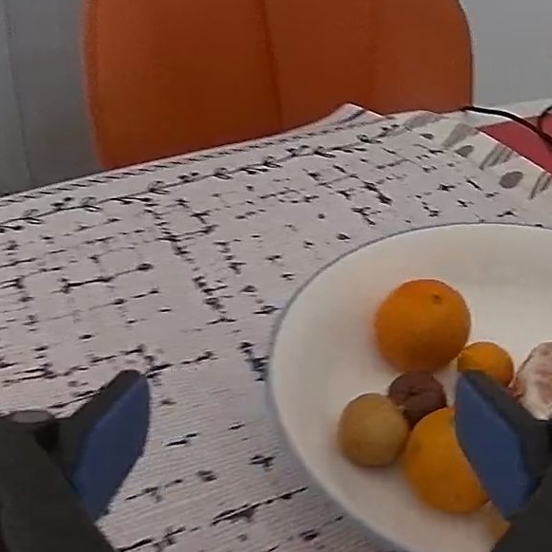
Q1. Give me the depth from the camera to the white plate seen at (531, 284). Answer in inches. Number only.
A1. 13.0

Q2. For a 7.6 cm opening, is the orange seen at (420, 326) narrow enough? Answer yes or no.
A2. Yes

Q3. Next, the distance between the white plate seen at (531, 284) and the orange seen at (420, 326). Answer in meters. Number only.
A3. 0.081

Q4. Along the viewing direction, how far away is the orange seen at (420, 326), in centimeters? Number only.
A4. 28.1

